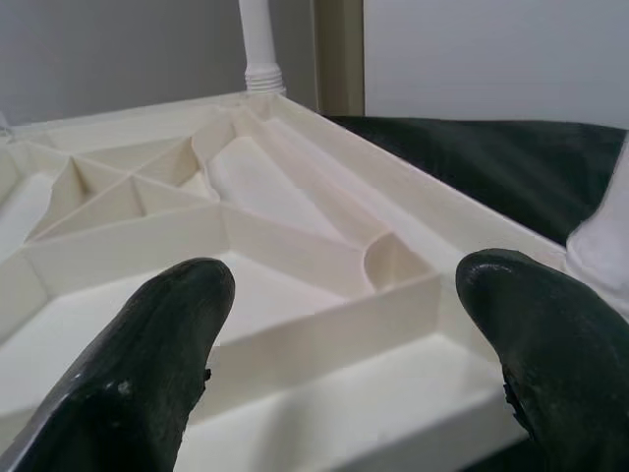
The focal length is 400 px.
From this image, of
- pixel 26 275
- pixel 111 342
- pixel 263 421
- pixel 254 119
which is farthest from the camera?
pixel 254 119

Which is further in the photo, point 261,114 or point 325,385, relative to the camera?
point 261,114

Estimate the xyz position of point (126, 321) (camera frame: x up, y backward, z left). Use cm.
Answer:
(-1.5, -6.6, 3.2)

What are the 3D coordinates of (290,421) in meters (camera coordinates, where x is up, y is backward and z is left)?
(-0.060, -0.123, 0.007)

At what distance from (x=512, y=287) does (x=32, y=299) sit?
7.65 inches

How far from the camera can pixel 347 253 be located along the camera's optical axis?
165 mm

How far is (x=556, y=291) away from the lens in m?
0.070

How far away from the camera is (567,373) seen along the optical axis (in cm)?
6.4

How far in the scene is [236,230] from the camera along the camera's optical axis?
204 millimetres

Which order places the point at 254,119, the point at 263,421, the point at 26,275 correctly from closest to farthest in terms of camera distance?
the point at 263,421 < the point at 26,275 < the point at 254,119

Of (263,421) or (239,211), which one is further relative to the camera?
(239,211)

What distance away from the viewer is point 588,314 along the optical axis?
65mm

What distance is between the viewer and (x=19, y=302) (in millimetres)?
171

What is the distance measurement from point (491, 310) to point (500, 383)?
0.137 feet

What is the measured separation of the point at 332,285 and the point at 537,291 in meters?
0.105

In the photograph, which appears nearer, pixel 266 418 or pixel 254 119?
pixel 266 418

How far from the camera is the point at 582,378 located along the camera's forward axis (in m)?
0.062

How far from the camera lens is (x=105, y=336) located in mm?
64

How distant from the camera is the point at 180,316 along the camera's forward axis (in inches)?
2.85

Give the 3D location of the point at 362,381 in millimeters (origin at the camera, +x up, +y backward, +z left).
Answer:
(-52, -135, -16)

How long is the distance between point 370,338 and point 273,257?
0.070 meters

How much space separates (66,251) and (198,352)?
0.471ft
